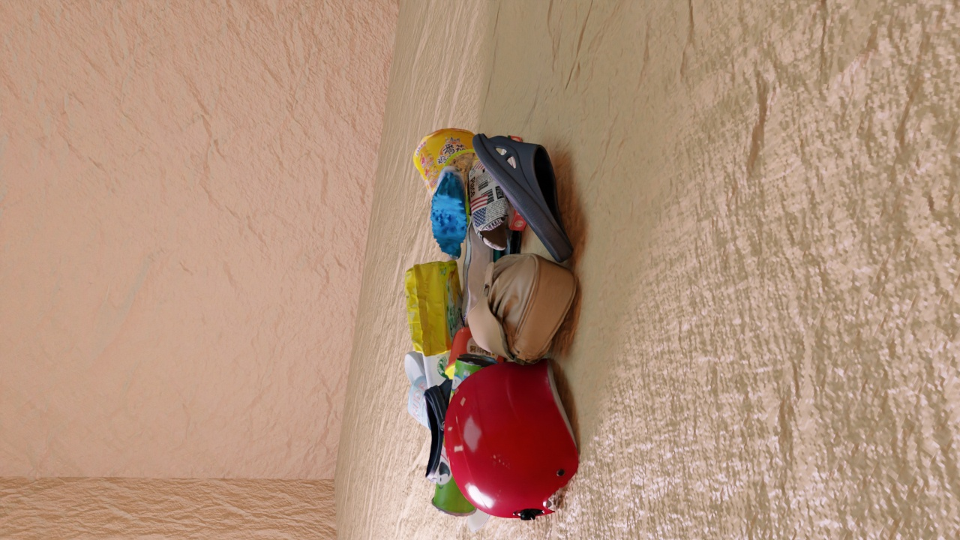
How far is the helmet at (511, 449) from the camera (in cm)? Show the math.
Edge pixels: (511, 361), (511, 518)
Physical size across the line of sight ≈ 21.0 cm
Size in the image = 518 - 361 = 157 px
Focal length ≈ 690 px
Depth = focal length × physical size / size in the image = 690 × 21.0 / 157 = 92.3 cm
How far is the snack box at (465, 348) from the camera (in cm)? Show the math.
Edge pixels: (446, 376), (497, 356)
Physical size across the line of sight ≈ 9.0 cm
Size in the image = √((497 - 446)² + (376 - 356)²) = 55 px
Depth = focal length × physical size / size in the image = 690 × 9.0 / 55 = 112.9 cm
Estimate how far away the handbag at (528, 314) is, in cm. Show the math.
Edge pixels: (539, 255), (497, 355)
Physical size across the line of sight ≈ 14.9 cm
Size in the image = √((539 - 497)² + (355 - 255)²) = 108 px
Depth = focal length × physical size / size in the image = 690 × 14.9 / 108 = 95.2 cm
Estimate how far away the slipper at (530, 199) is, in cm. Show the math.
Edge pixels: (480, 133), (570, 257)
Physical size across the line of sight ≈ 21.2 cm
Size in the image = √((570 - 480)² + (257 - 133)²) = 153 px
Depth = focal length × physical size / size in the image = 690 × 21.2 / 153 = 95.6 cm
